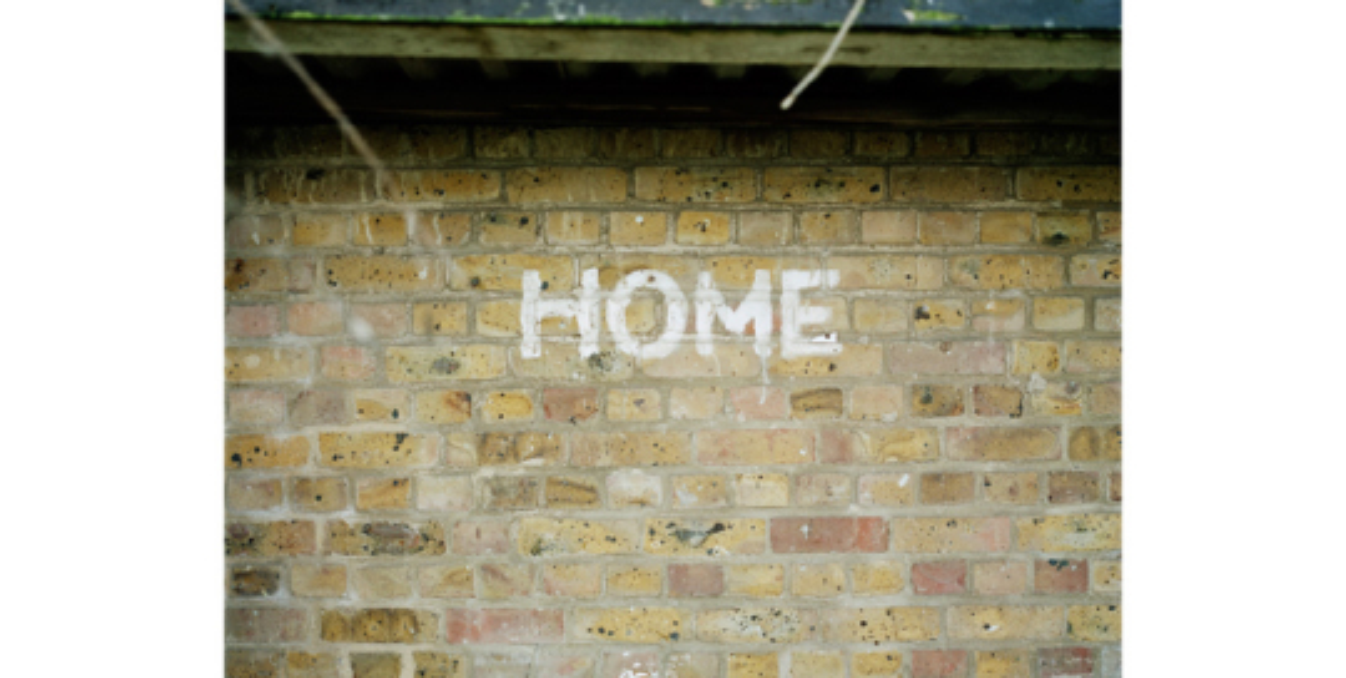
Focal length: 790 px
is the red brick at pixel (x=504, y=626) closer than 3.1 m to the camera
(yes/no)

Yes

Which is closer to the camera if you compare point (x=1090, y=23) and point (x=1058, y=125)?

Point (x=1090, y=23)

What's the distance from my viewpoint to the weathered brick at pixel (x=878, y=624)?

1.44 m

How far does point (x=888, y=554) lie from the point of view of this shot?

1.44 m

